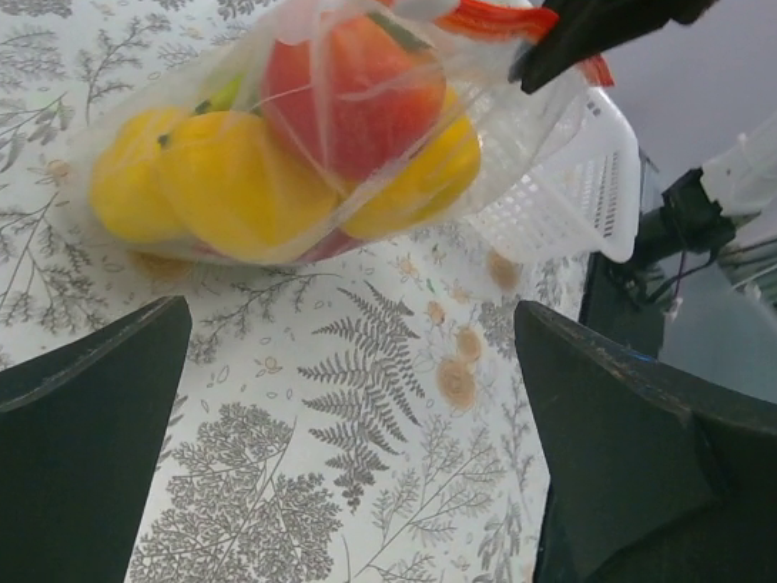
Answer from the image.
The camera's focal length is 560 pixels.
Compared with the fingertips, the basket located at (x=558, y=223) sits off to the side by 168mm to the right.
The basket is at a depth of 461mm.
